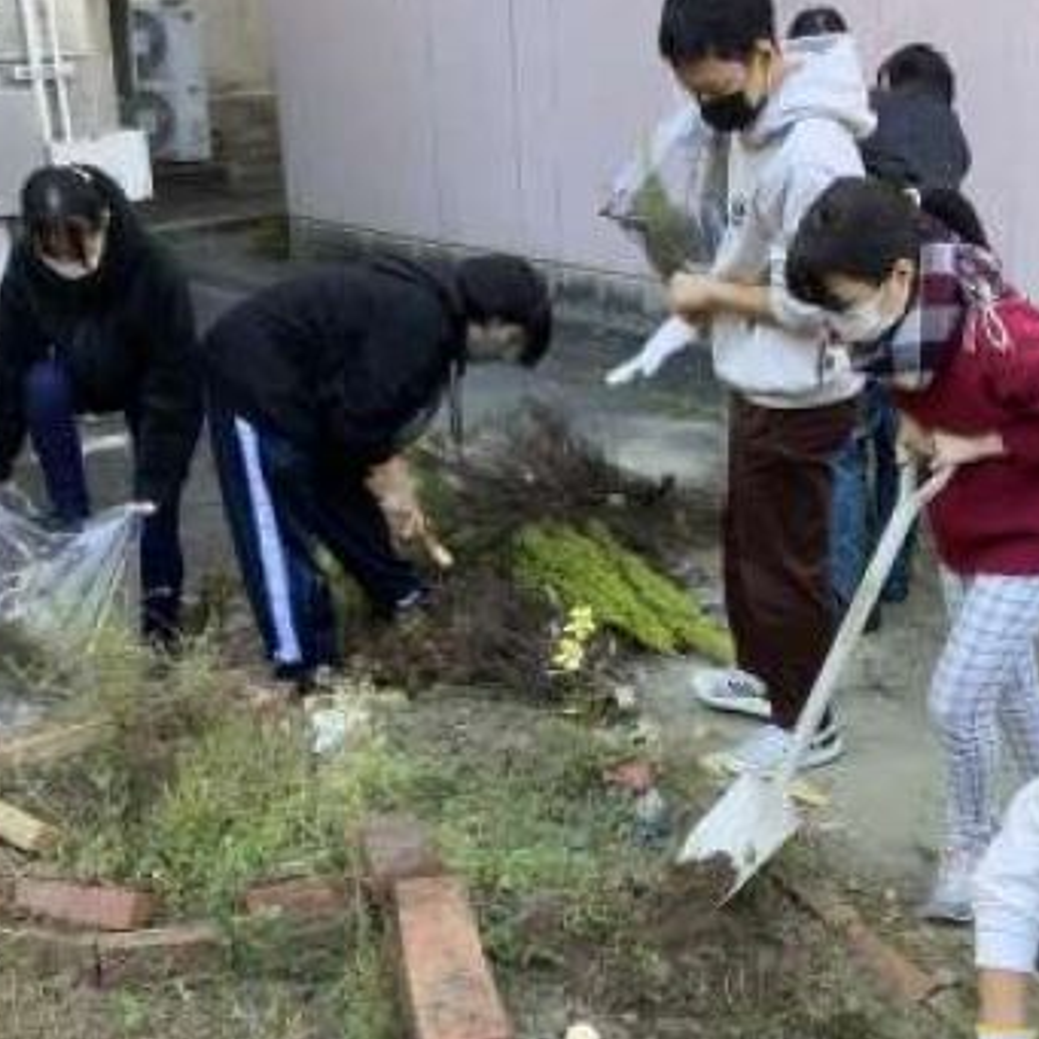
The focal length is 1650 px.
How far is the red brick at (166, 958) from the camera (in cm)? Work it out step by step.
Edge pixels: (91, 961), (224, 945)
Actual span: about 23.5 cm
Span in pixels = sqrt((224 - 91)^2 + (961 - 945)^2) = 134 px
Depth = focal length * actual span / span in pixels = 1650 * 23.5 / 134 = 289.4 cm
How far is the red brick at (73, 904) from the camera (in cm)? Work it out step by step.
Edge pixels: (12, 896), (149, 914)
Actual span: about 25.0 cm
Span in pixels = sqrt((149 - 12)^2 + (914 - 896)^2) = 138 px
Depth = focal length * actual span / span in pixels = 1650 * 25.0 / 138 = 298.9 cm
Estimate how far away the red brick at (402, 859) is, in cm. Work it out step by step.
Edge pixels: (361, 855), (443, 856)
Actual span: about 14.5 cm
Span in pixels = sqrt((443 - 361)^2 + (856 - 855)^2) = 82 px
Depth = focal length * actual span / span in pixels = 1650 * 14.5 / 82 = 291.8 cm
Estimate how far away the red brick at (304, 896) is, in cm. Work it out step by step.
Edge pixels: (244, 895), (350, 895)
Actual span: about 19.1 cm
Span in pixels = 350 - 244 = 106 px
Depth = focal length * actual span / span in pixels = 1650 * 19.1 / 106 = 297.3 cm
